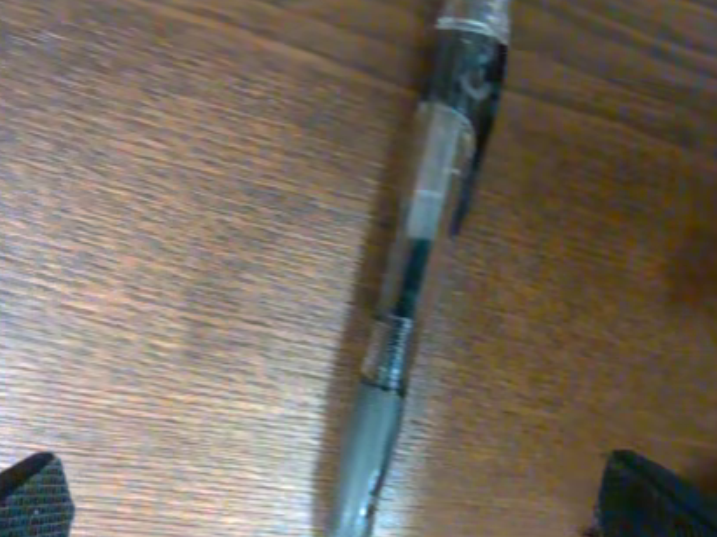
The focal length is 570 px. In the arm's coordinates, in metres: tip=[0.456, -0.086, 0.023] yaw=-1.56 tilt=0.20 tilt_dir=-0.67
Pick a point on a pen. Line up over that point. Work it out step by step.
Pen: at (473, 20)
Where the gripper would land: (319, 390)
Error right in the picture ≈ 0.026 m
Error up in the picture ≈ 0.076 m
Picture right, in the arm's axes = (cos(yaw), sin(yaw)) = (cos(-1.56), sin(-1.56)) = (0.011, -1.000)
Picture up, in the arm's axes = (-sin(yaw), cos(yaw)) = (1.000, 0.011)
Move = error right · picture right + error up · picture up = 0.026 · (0.011, -1.000) + 0.076 · (1.000, 0.011) = (0.076, -0.025) m
New position = tip + move = (0.456, -0.086) + (0.076, -0.025) = (0.532, -0.111) m
Length of the move = √(0.076² + (-0.025)²) = 0.080 m
Lined up to begin with (within 0.02 m)? 0.080 ≥ 0.02, so no
